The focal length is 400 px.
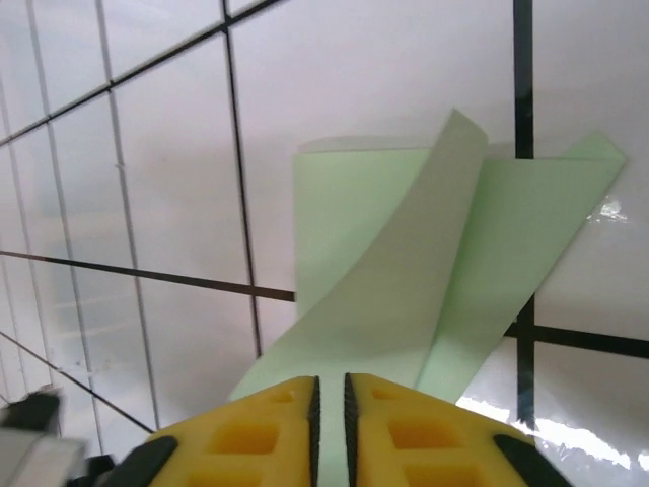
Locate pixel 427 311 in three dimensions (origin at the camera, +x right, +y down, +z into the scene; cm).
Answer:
(2.8, 1.8, 11.0)

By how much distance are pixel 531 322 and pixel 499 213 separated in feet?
0.088

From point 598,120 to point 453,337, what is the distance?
0.198 ft

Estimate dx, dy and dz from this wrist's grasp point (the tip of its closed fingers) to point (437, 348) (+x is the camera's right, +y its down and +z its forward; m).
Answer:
(0.029, -0.006, 0.018)

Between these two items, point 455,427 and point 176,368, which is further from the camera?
point 176,368

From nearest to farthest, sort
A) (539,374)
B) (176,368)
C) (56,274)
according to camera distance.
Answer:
(539,374) → (176,368) → (56,274)

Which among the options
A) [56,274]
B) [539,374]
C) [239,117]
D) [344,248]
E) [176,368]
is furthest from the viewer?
[56,274]

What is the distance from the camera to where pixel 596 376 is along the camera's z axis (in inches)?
3.46

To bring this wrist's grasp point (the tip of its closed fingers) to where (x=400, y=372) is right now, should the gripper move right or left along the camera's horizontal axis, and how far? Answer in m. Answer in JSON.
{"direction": "right", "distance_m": 0.021}

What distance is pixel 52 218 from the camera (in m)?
0.297

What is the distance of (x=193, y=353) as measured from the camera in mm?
197

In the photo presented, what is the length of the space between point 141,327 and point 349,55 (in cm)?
18.9

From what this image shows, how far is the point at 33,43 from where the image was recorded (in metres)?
0.268

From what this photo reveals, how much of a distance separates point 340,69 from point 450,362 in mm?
90

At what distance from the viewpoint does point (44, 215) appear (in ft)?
1.012

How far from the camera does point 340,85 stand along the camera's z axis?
0.119 metres

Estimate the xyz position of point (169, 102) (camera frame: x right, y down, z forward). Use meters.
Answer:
(-0.068, -0.064, 0.176)

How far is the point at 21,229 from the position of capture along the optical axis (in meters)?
0.354

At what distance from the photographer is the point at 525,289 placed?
94 mm

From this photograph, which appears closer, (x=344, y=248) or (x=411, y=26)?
(x=411, y=26)

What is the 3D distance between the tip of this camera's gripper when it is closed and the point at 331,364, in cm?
4.3

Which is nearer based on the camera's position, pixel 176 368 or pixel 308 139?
pixel 308 139

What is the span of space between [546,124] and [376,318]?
0.221 ft

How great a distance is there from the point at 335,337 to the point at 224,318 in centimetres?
6.3

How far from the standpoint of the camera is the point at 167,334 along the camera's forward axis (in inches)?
8.28

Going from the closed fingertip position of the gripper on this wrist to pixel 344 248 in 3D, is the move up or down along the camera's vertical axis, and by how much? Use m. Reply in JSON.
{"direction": "up", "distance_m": 0.034}

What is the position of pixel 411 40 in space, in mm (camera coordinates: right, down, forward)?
(22, -54, 103)
